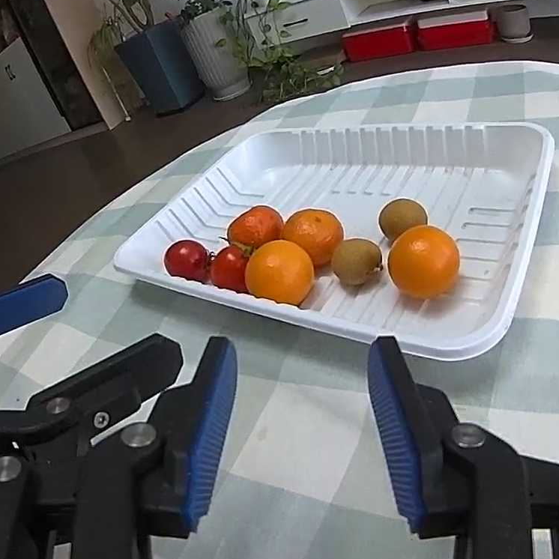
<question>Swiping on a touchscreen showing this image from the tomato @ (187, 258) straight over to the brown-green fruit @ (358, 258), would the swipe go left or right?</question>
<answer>Right</answer>
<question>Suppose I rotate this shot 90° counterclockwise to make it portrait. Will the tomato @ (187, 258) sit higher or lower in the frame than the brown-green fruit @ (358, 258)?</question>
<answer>Lower</answer>
